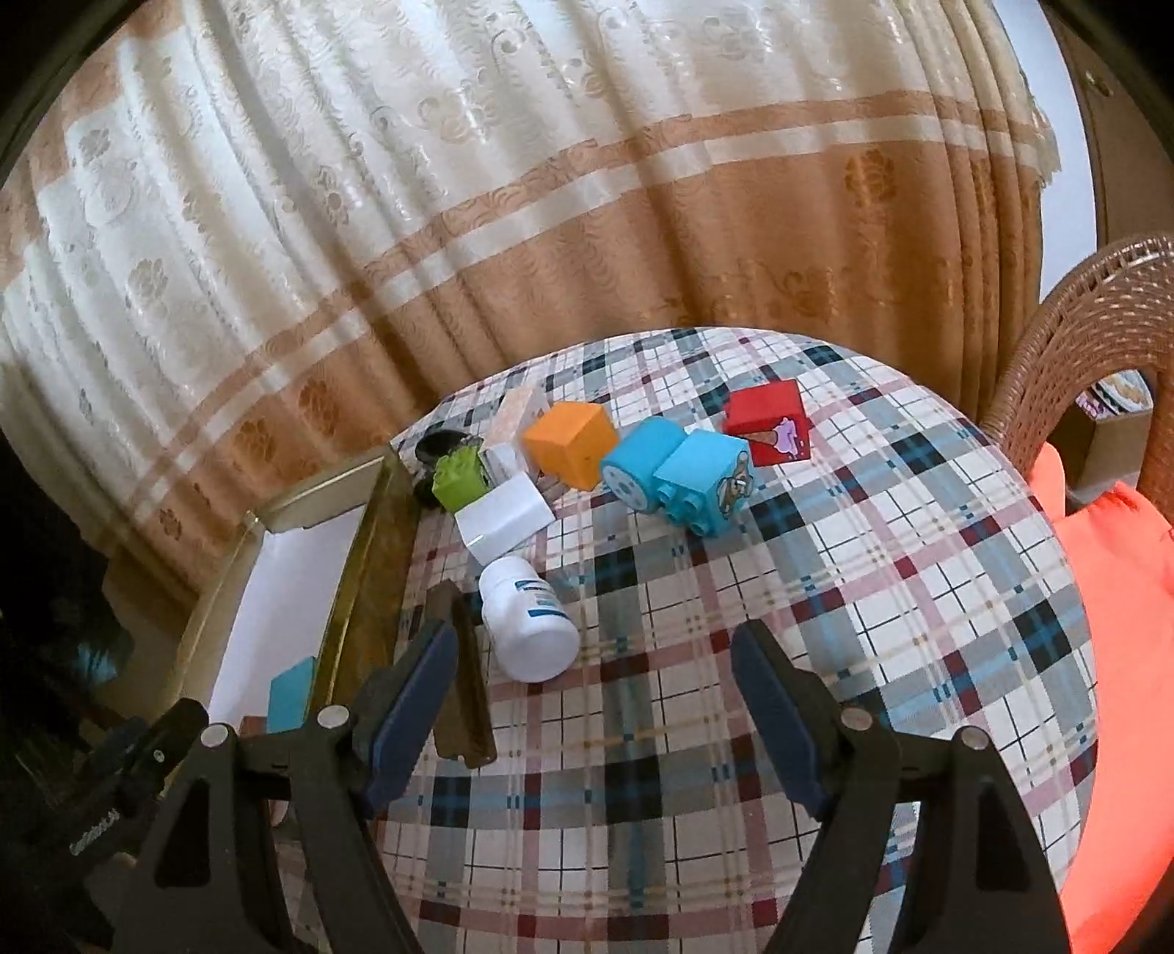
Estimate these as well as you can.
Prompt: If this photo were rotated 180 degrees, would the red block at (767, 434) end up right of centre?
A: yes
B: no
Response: B

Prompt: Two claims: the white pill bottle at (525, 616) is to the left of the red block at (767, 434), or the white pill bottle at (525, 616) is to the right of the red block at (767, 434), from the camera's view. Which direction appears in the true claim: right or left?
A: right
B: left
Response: B

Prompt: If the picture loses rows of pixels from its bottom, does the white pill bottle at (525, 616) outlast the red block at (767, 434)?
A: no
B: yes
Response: A

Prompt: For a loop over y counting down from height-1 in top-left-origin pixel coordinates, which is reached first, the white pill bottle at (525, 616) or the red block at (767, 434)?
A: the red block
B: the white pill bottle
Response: B

